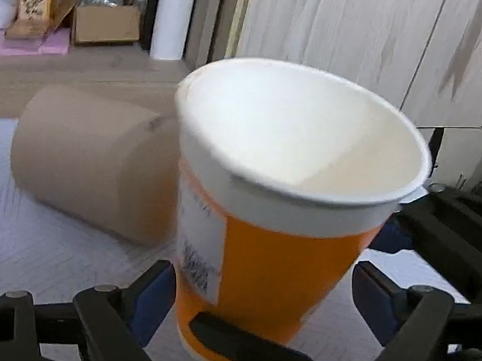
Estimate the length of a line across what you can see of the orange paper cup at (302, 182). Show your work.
True span ≈ 9.9 cm
Edges: (302, 322), (303, 66)
Span in the image = sqrt((303 - 302)^2 + (322 - 66)^2) = 256 px
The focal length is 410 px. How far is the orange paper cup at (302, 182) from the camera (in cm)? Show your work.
Distance from the camera = focal length * true span / span in the image = 410 * 9.9 / 256 = 15.9 cm
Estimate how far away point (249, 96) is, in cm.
15.1
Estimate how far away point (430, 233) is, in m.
0.15
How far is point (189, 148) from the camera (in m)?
0.11
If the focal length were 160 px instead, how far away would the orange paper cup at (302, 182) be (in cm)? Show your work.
Distance from the camera = focal length * true span / span in the image = 160 * 9.9 / 256 = 6.2 cm
